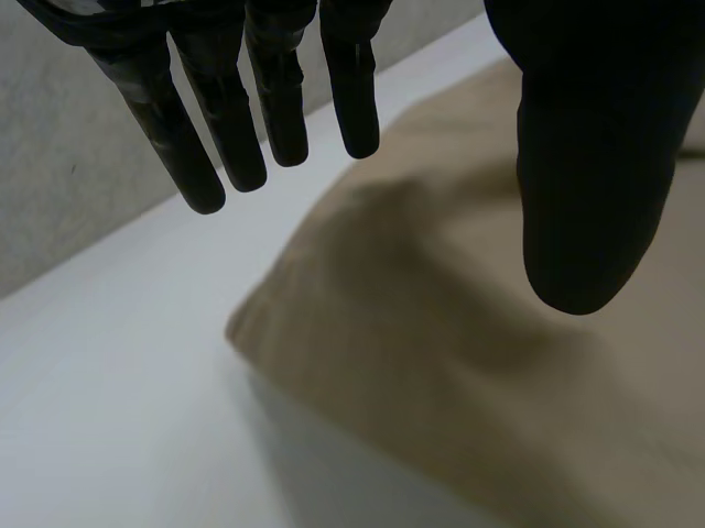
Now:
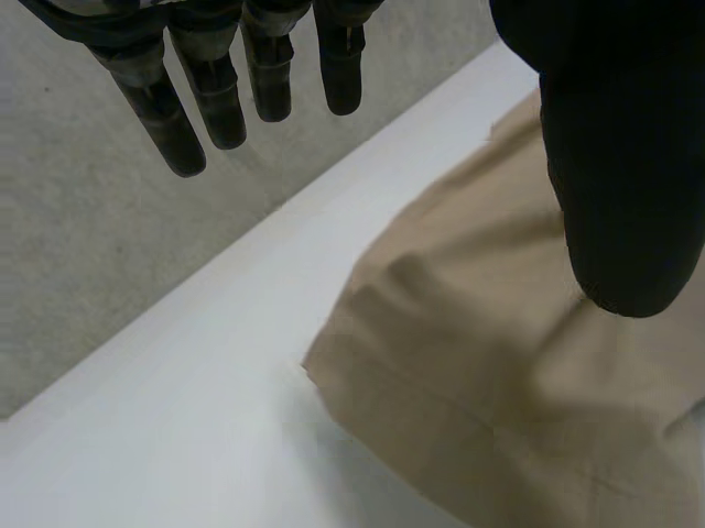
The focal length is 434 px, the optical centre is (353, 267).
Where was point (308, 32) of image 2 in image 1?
out of view
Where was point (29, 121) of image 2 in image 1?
out of view
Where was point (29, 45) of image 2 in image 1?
out of view
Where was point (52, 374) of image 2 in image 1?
out of view
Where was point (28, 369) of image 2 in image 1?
out of view
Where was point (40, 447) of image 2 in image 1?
out of view
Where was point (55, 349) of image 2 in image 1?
out of view
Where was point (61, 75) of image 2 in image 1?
out of view
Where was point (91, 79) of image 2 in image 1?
out of view
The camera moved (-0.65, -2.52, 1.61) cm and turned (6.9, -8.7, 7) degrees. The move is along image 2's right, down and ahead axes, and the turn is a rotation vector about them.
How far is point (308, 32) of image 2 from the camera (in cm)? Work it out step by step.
Match in image 1: out of view, so can't triangulate
Depth by eye ≈ 71.8 cm
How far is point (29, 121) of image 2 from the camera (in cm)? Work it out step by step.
Match in image 1: out of view, so can't triangulate
Depth by eye ≈ 56.7 cm
